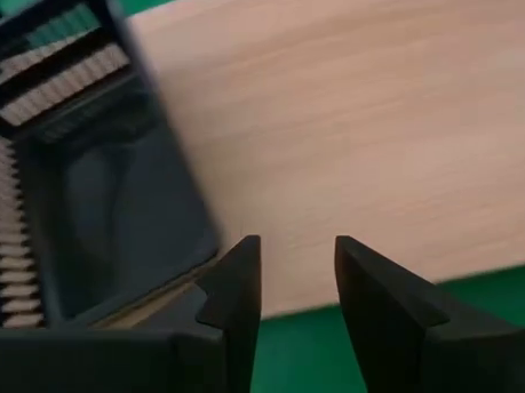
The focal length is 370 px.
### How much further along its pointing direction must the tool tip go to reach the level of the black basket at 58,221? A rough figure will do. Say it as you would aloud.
Four inches

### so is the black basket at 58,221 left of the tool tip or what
Yes

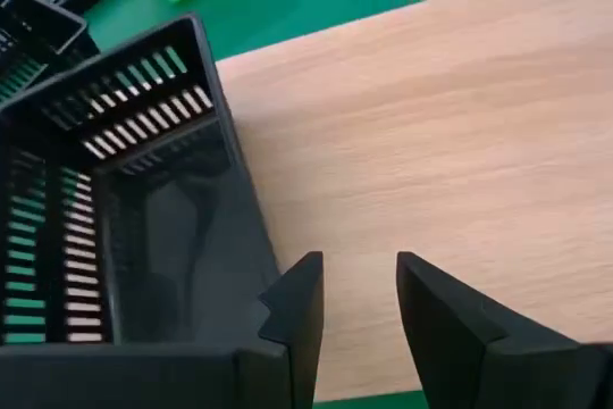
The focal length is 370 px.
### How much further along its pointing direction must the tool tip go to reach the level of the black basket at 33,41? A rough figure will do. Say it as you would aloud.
Five inches

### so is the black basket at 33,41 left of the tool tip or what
Yes

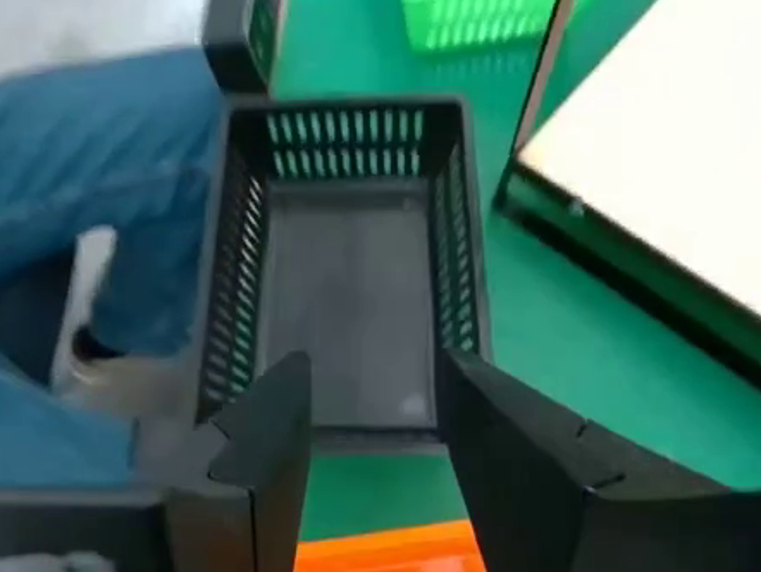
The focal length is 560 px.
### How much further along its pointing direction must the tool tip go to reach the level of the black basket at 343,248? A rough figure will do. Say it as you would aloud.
Seven inches

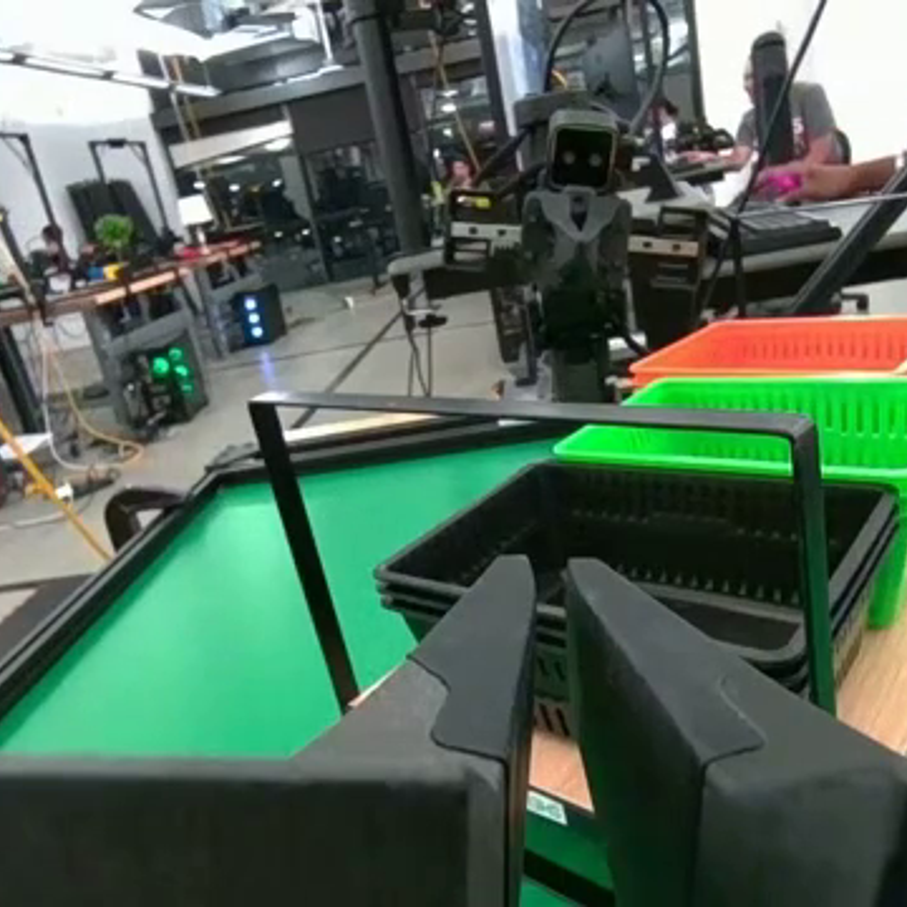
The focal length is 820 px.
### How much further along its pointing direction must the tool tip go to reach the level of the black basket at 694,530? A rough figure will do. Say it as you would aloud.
Seven inches

